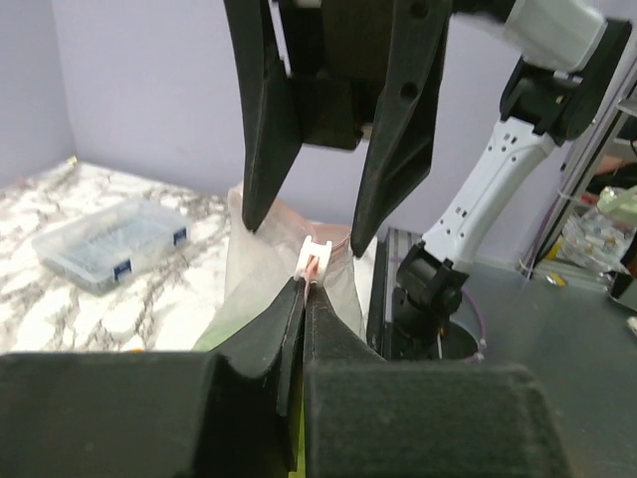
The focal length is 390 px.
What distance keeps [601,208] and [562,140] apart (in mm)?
547

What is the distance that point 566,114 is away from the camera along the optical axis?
42.6cm

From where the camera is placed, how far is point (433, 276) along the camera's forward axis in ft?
1.669

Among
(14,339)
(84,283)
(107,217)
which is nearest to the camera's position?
(14,339)

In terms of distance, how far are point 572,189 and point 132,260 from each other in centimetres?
77.4

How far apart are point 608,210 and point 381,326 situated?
0.623m

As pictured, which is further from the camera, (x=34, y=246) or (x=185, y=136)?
(x=185, y=136)

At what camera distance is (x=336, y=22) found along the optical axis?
0.628 ft

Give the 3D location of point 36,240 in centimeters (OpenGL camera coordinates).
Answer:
(-42.2, 0.5, -57.1)

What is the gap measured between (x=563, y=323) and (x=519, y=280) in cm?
12.3

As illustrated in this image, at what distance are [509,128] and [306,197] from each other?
1.571 ft

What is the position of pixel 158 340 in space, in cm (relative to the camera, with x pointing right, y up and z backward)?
(-21.2, -12.6, -50.7)

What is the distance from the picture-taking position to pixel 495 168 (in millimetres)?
471

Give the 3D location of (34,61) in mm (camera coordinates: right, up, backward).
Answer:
(-546, 347, -734)

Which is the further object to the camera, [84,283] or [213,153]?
[213,153]

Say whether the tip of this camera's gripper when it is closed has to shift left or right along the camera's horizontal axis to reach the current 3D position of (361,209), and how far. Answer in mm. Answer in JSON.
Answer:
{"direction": "right", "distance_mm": 26}

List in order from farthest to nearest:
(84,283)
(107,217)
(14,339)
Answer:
(107,217)
(84,283)
(14,339)

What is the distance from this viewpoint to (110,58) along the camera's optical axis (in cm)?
77.7

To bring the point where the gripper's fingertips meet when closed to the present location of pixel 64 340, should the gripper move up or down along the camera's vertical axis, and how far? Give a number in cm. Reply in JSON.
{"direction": "down", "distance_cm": 10.1}

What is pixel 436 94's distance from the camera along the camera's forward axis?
0.633 ft

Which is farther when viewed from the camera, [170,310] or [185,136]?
[185,136]

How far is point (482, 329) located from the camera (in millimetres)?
645

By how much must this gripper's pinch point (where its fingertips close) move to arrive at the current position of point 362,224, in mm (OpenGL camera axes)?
(27, 28, -40)

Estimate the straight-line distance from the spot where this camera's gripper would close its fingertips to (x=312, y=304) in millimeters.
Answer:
33

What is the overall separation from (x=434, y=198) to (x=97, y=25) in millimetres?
752

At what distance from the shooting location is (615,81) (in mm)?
618

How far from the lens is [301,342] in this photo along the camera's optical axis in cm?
9.3
